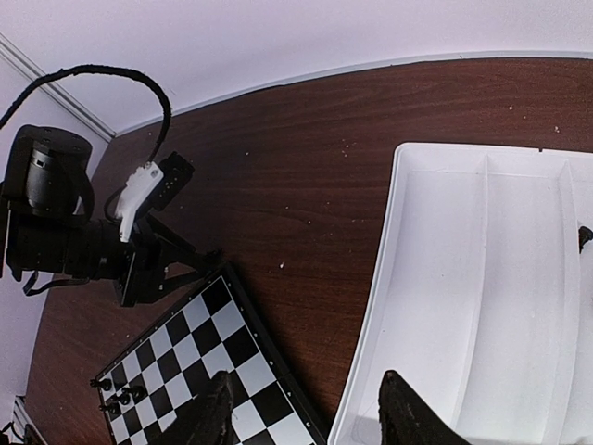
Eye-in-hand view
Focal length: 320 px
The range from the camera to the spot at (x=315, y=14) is 36.8 cm.
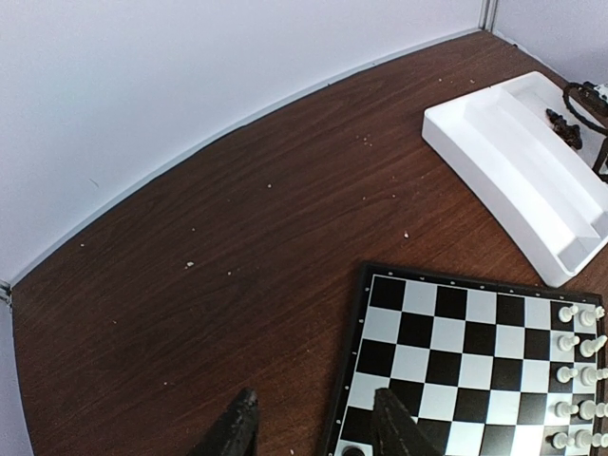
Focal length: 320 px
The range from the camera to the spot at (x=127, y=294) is 35.7 cm.
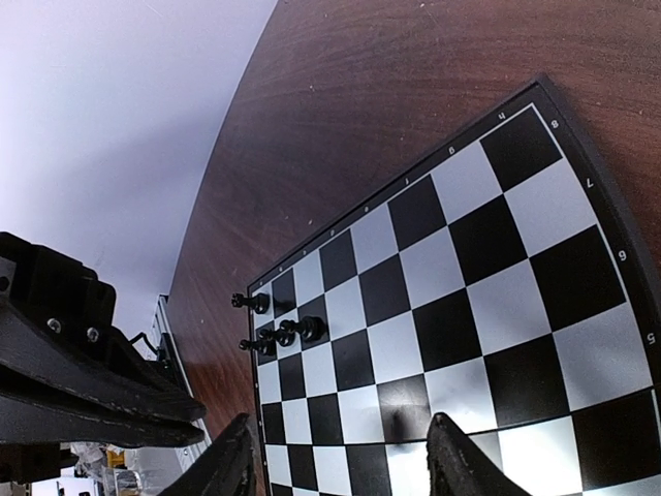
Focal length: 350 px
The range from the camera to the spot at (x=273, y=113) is 39.4 cm.
